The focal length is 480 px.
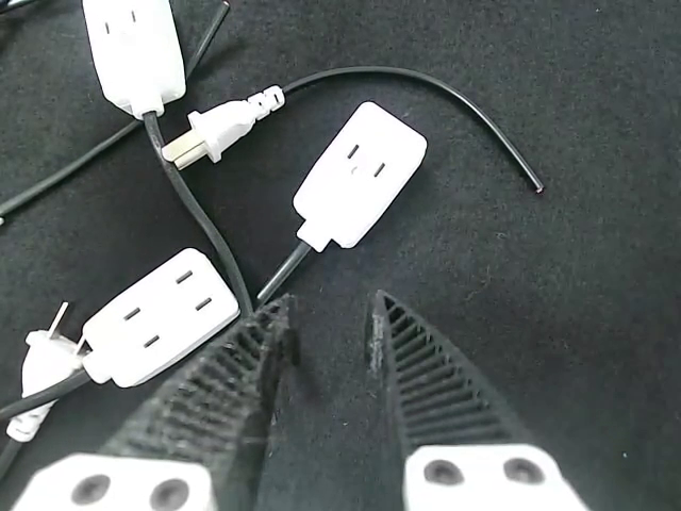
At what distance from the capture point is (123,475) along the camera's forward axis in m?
0.07

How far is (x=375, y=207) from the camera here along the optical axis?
0.17 meters

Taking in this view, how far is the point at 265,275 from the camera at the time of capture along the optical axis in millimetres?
189

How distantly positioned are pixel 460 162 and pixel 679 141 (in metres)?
0.09

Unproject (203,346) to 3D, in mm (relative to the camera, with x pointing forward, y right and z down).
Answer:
(179, -48, 36)

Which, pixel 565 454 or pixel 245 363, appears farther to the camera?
pixel 565 454

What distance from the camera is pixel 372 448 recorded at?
0.18 metres

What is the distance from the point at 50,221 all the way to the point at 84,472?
15.0cm

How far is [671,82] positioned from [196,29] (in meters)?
0.20

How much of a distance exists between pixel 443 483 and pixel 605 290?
0.455 ft

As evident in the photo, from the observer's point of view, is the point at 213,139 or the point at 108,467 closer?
the point at 108,467

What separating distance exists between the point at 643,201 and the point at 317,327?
13.5cm

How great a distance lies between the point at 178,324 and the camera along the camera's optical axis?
0.17 metres

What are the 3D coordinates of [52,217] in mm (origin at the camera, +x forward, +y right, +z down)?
(197, -114, -12)

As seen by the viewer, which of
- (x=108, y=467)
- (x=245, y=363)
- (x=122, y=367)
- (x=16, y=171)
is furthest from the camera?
(x=16, y=171)

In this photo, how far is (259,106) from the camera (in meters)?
0.19

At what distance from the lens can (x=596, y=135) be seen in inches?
7.63

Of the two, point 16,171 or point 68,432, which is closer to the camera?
point 68,432

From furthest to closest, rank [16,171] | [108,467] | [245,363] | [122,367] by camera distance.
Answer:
1. [16,171]
2. [122,367]
3. [245,363]
4. [108,467]

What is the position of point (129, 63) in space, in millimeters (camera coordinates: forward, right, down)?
(183, -77, -70)

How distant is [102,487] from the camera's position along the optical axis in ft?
0.24

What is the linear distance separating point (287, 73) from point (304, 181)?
0.158 ft

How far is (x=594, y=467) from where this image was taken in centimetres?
17.2
